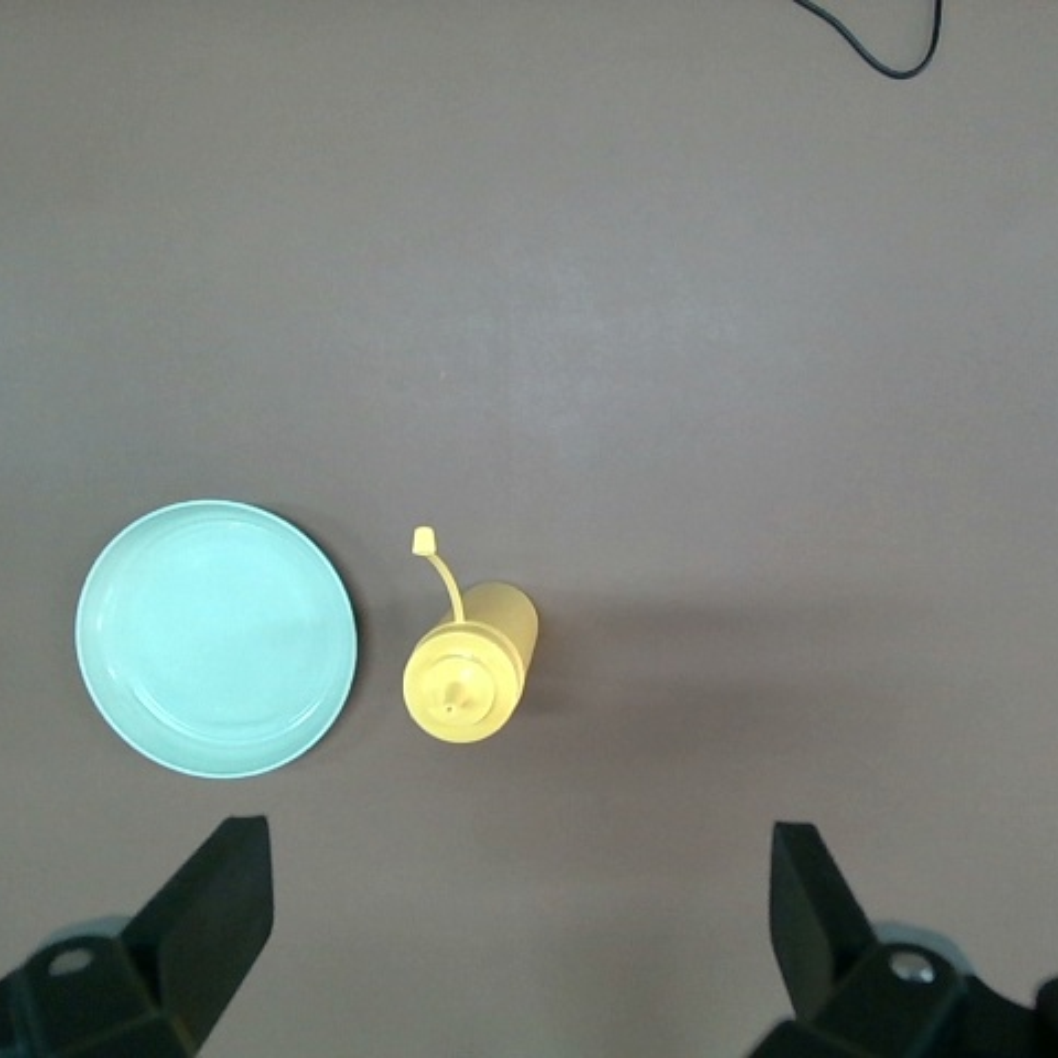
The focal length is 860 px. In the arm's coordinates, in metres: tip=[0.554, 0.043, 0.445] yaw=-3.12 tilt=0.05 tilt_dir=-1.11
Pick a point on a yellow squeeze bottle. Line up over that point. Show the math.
Yellow squeeze bottle: at (463, 673)
Going straight down, the gripper lands at: (578, 572)
Gap right in the picture ≈ -0.056 m
Gap up in the picture ≈ -0.031 m
Picture right, in the arm's axes = (cos(yaw), sin(yaw)) = (cos(-3.12), sin(-3.12)) = (-1.000, -0.022)
Picture up, in the arm's axes = (-sin(yaw), cos(yaw)) = (0.022, -1.000)
Move = gap right × picture right + gap up × picture up = -0.056 × (-1.000, -0.022) + (-0.031) × (0.022, -1.000) = (0.055, 0.032) m
Target = tip + move = (0.554, 0.043) + (0.055, 0.032) = (0.609, 0.075) m
Distance to move = √(0.055² + 0.032²) = 0.064 m
Lined up before the move (within 0.02 m)? 0.064 ≥ 0.02, so no
